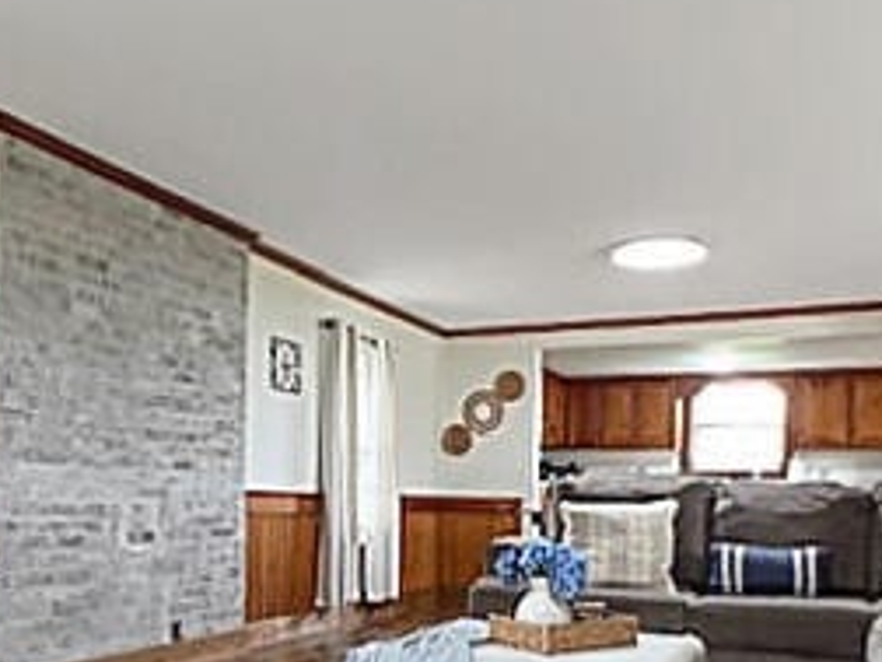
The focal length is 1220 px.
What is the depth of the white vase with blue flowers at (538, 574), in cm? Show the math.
Opposite edges: (491, 575), (588, 575)
Real size ≈ 28.7 cm
Apparent size = 588 - 491 = 97 px
Depth = focal length × real size / apparent size = 1220 × 28.7 / 97 = 361.0 cm
